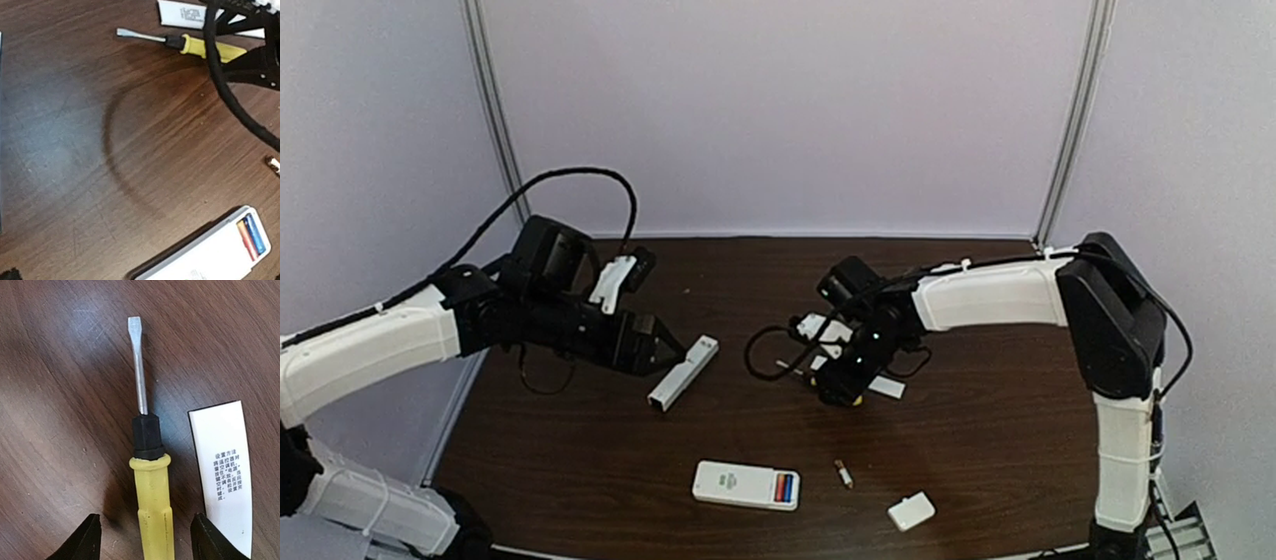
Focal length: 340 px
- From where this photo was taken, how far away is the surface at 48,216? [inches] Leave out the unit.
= 9.9
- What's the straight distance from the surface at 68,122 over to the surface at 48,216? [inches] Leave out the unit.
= 3.0
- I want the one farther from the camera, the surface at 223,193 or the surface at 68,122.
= surface at 223,193
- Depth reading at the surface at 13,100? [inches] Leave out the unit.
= 10.2
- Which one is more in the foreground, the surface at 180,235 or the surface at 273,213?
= surface at 180,235
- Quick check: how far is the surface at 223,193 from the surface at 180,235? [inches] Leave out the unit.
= 2.4
